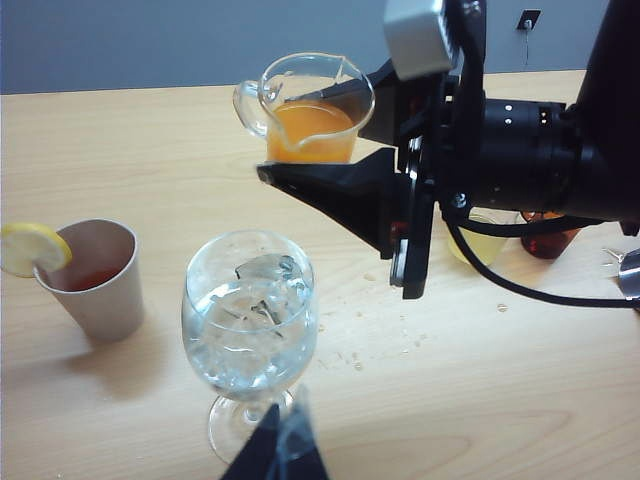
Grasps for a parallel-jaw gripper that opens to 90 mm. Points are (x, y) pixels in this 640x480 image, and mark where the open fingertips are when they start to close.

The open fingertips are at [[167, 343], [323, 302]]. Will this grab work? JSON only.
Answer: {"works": true}

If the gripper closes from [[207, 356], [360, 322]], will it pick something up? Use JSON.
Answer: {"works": false, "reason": "finger_hits_object"}

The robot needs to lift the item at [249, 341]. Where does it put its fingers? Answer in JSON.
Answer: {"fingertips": [[168, 328], [330, 320]]}

